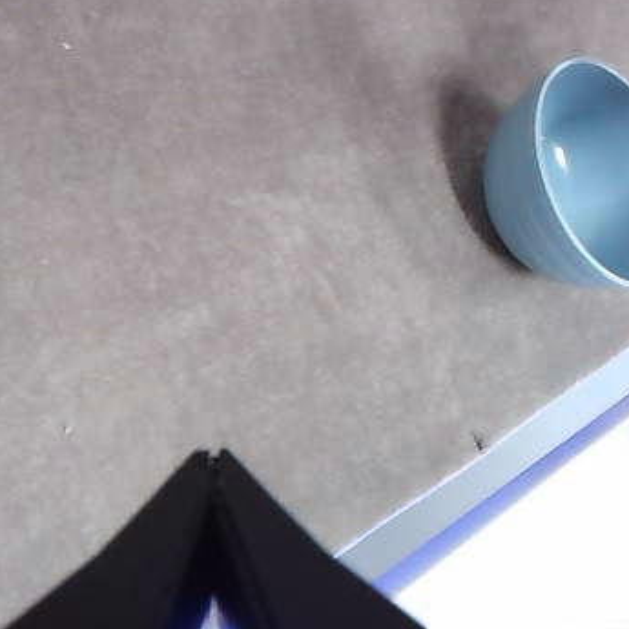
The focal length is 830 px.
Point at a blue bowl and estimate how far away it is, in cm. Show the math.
Pixel: (584, 195)
Edge pixels: (583, 59), (583, 283)
Size in the image = 283 − 59 = 224 px
True size ≈ 11.7 cm
Distance from the camera = focal length × true size / size in the image = 830 × 11.7 / 224 = 43.4 cm
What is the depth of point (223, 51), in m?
0.369
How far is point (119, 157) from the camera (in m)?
0.329
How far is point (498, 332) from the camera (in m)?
0.429
